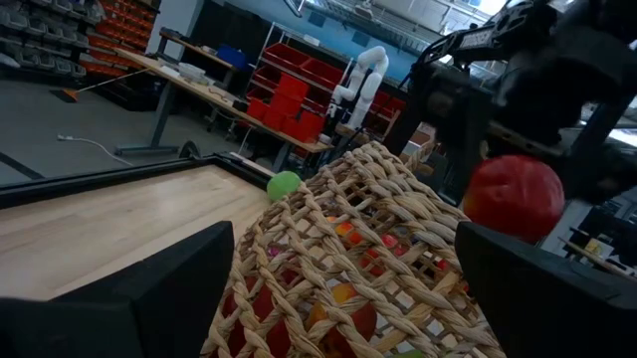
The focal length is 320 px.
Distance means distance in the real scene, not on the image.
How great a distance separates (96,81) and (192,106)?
1.07m

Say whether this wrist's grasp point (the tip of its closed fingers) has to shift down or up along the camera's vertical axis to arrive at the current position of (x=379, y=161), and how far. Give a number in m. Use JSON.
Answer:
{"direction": "up", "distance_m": 0.033}

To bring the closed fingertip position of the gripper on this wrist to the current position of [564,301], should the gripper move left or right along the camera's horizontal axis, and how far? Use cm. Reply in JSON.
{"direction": "right", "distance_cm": 4.0}

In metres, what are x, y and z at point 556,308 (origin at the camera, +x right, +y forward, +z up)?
(0.050, 0.067, -0.027)

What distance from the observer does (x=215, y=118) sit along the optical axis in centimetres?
417.8

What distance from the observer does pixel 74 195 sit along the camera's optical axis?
41.4 cm

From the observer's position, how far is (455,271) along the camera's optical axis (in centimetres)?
15.7

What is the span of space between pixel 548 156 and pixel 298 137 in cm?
209.5

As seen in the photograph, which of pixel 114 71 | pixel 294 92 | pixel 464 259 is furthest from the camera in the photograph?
pixel 114 71

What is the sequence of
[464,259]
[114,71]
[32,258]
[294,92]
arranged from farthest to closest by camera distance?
[114,71] > [294,92] > [32,258] > [464,259]

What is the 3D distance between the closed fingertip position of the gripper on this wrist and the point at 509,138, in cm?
23.3

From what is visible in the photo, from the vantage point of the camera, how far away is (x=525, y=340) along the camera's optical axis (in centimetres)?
7.7

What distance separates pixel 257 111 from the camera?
7.553 ft

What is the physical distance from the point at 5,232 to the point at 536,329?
1.421 feet

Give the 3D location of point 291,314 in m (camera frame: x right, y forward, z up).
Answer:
(-0.014, 0.155, -0.064)

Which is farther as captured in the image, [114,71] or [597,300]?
[114,71]

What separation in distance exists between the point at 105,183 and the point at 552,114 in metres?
0.54

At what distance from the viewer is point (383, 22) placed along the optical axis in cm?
450.3

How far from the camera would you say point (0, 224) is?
0.32 meters

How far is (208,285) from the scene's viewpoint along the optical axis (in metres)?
0.09

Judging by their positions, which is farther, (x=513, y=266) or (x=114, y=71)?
(x=114, y=71)

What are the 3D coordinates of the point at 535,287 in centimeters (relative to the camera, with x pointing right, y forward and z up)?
(4.9, 7.3, -2.4)

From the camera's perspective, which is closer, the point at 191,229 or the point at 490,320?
the point at 490,320

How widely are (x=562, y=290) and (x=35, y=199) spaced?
487 mm

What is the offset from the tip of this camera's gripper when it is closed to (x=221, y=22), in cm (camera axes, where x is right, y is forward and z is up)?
(-131.3, 407.3, 211.0)

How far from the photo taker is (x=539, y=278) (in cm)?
7.1
